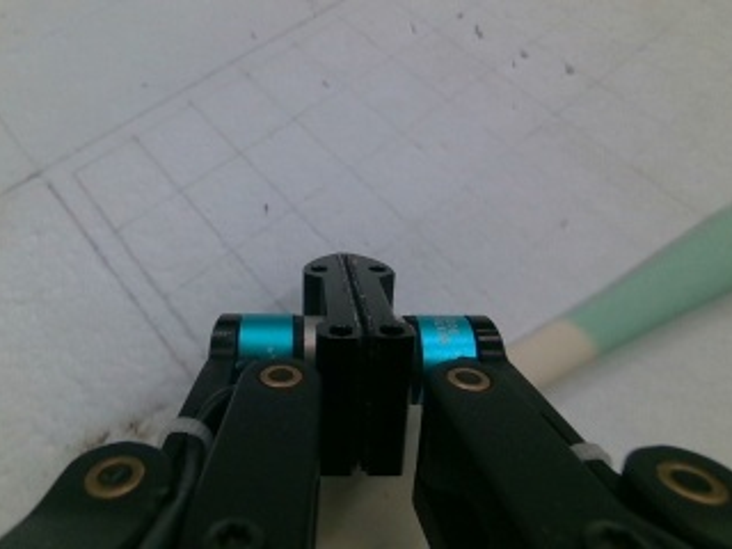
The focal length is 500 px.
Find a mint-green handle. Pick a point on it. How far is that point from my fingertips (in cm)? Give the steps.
Where the fingertips would meet: at (337, 307), depth ~ 11.4 cm
Mint-green handle: at (723, 255), depth ~ 12.2 cm
Ahead = object depth - fingertip depth = 12.2 - 11.4 = 0.8 cm
Right of the fingertips ~ 9.7 cm
Down from the fingertips ~ -1.2 cm
Straight-line distance = sqrt(ahead**2 + right**2 + down**2) = sqrt(0.8**2 + 9.7**2 + (-1.2)**2) = 9.8 cm
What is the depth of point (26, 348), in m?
0.11
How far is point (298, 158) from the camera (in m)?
0.14
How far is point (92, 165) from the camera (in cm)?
13.6
